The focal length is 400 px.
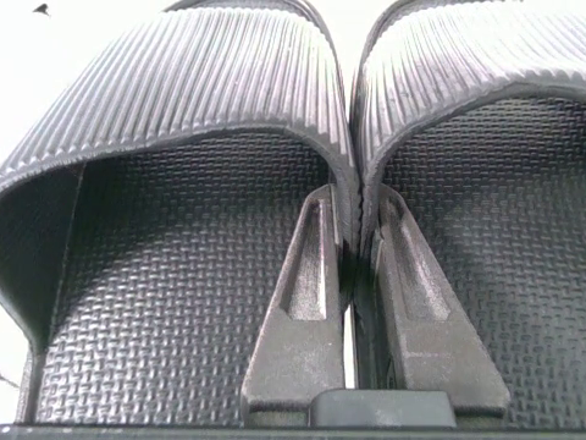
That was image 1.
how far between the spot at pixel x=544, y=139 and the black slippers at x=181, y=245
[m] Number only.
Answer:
0.127
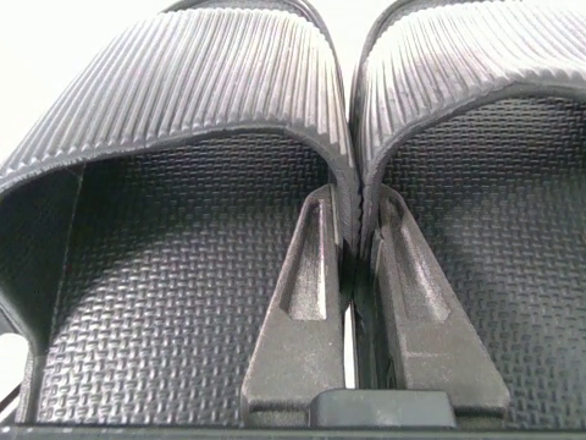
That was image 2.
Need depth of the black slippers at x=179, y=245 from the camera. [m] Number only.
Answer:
0.126
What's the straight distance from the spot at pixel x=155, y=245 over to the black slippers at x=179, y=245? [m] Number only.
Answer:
0.008
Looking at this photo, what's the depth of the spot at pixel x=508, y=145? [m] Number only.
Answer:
0.124
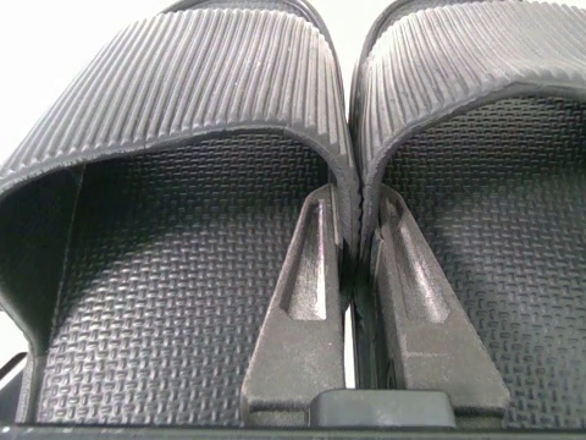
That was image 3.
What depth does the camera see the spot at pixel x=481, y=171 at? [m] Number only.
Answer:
0.130
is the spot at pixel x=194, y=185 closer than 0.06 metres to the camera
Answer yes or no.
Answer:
No
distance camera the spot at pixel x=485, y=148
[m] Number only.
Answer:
0.133
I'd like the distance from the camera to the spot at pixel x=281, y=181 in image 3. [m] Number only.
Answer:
0.135
